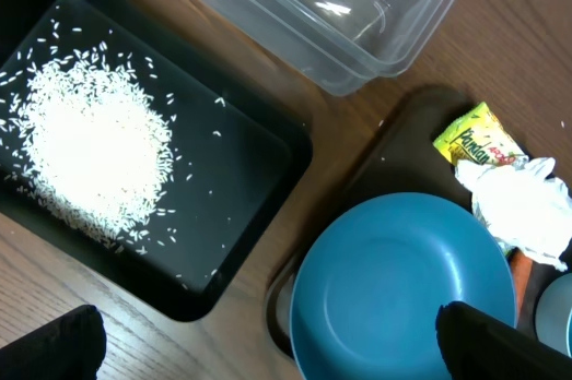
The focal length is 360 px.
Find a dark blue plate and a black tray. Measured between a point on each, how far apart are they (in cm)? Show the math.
Dark blue plate: pixel (405, 257), depth ≈ 34.0 cm
Black tray: pixel (247, 164), depth ≈ 32.5 cm
Difference in the image plane ≈ 17.4 cm
Depth difference = 34.0 - 32.5 = 1.5 cm
Total distance = sqrt(difference in the image plane^2 + depth difference^2) = sqrt(17.4^2 + 1.5^2) = 17.5 cm
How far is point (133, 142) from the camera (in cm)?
31.1
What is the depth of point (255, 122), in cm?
32.7
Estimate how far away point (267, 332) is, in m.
0.32
